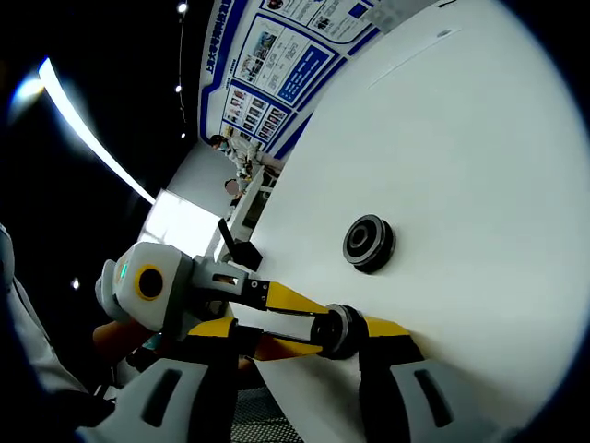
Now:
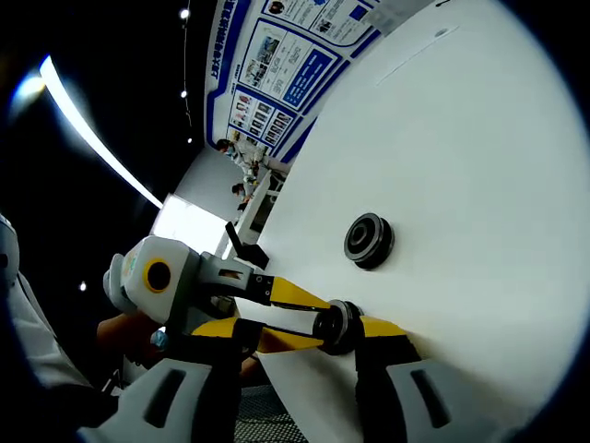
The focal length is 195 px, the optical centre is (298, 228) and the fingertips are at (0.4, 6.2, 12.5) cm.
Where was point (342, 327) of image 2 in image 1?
[342, 333]
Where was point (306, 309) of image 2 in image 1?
[303, 314]
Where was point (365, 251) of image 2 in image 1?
[366, 255]
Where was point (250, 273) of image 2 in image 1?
[245, 278]
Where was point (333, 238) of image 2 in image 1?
[331, 239]
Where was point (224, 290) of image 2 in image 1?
[218, 295]
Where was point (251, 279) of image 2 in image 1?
[246, 284]
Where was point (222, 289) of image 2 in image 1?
[216, 294]
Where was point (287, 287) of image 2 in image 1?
[283, 292]
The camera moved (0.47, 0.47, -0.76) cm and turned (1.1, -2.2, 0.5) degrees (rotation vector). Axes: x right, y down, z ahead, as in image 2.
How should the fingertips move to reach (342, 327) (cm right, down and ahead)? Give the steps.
Same point in image 1: (342, 333)
Lens distortion: too large to triangulate
Depth by eye ≈ 11.6 cm
Right of the camera ≈ 3.0 cm
Down from the camera ≈ 6.6 cm
From the fingertips = (right, down, depth) - fingertips = (3.0, 6.6, 11.6) - (0.4, 6.2, 12.5) = (2.6, 0.4, -0.9) cm
If I closed now, would that point be between the fingertips? maybe
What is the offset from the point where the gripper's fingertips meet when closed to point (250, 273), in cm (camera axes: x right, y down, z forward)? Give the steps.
Same point in image 1: (245, 278)
Lens distortion: small
Corrected for the turn = (245, 278) rotated by (-1.1, 2.2, -0.5) degrees = (253, 282)
Shift in y = 282 - 273 = 9 px, too small to triangulate
Depth by eye ≈ 15.6 cm
Right of the camera ≈ -4.0 cm
Down from the camera ≈ 3.8 cm
From the fingertips = (right, down, depth) - fingertips = (-4.0, 3.8, 15.6) - (0.4, 6.2, 12.5) = (-4.4, -2.4, 3.1) cm
If I closed now, would that point be between the fingertips? no
